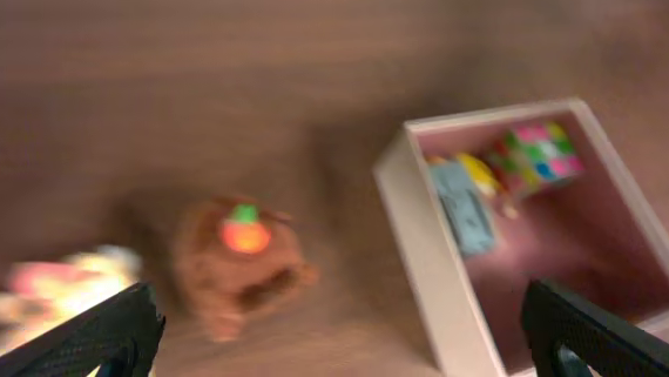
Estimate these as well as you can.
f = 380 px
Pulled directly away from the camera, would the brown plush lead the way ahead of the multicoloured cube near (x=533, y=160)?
no
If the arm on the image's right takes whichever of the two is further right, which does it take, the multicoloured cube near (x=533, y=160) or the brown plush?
the multicoloured cube
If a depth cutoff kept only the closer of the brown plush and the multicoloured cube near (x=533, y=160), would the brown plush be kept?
yes
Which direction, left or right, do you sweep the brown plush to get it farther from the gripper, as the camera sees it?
left
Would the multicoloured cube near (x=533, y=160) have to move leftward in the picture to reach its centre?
yes
